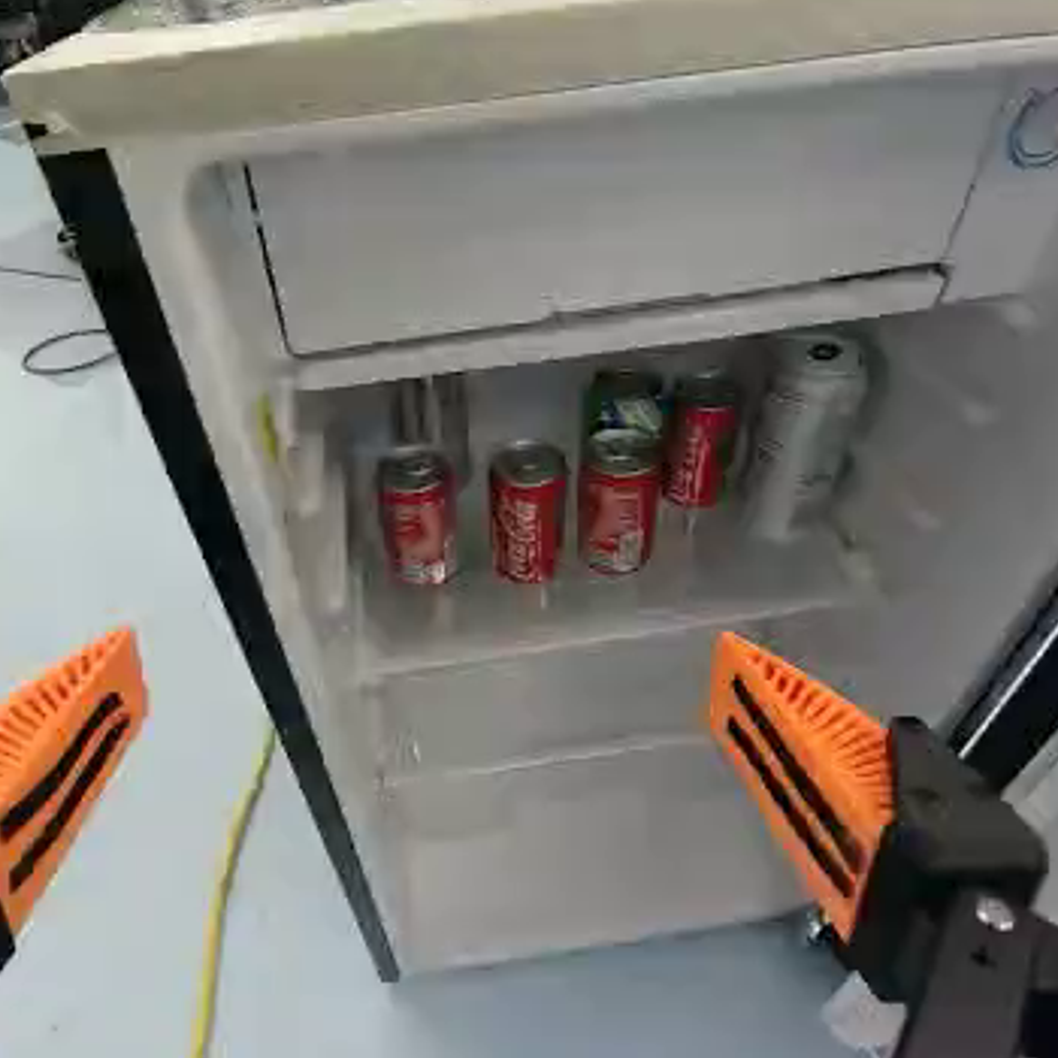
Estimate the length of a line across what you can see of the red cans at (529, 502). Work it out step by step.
True size: about 10.4 cm
Opposite edges: (529, 442), (529, 581)
Size in pixels = 581 - 442 = 139 px
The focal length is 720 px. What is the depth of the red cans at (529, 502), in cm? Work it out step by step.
Depth = focal length * true size / size in pixels = 720 * 10.4 / 139 = 53.9 cm
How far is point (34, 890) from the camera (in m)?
0.133
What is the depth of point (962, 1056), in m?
0.086
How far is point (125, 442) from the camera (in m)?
1.445
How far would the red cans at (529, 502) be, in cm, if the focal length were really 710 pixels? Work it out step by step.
Depth = focal length * true size / size in pixels = 710 * 10.4 / 139 = 53.1 cm
